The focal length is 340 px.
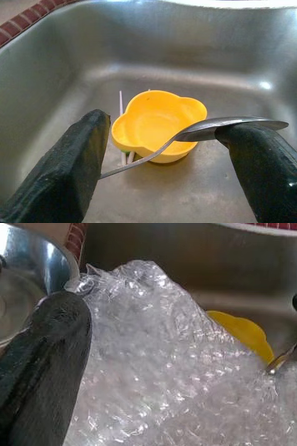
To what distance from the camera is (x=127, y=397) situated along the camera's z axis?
12.1 centimetres

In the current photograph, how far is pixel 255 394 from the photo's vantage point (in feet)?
0.450

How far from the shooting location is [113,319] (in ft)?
0.429

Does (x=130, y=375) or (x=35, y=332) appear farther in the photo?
(x=130, y=375)

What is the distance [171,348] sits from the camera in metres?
0.132

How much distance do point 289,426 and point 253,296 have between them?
44.3cm

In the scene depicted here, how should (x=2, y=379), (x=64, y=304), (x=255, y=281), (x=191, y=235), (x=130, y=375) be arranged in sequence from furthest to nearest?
(x=255, y=281)
(x=191, y=235)
(x=130, y=375)
(x=64, y=304)
(x=2, y=379)

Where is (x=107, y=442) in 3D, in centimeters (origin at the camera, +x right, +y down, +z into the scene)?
(-1.3, 3.5, 11.4)

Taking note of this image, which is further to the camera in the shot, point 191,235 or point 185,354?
point 191,235

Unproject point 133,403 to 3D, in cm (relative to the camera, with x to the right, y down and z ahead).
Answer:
(-0.5, 2.4, 12.0)

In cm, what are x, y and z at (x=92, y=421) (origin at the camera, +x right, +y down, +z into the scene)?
(-1.8, 2.8, 11.6)

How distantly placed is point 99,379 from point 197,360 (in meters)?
0.038

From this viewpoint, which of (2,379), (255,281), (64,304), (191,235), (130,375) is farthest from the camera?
(255,281)

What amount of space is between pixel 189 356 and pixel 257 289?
44.7 cm

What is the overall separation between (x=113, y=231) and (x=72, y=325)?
381 mm

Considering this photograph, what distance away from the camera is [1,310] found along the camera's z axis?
225 mm

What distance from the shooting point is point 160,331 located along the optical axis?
13.3 cm

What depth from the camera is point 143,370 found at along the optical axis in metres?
0.126

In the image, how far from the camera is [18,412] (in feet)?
0.195

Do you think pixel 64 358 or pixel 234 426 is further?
pixel 234 426

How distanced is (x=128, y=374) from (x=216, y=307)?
0.430m

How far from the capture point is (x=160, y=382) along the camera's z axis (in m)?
0.126

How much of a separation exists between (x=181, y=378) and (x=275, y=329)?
449mm
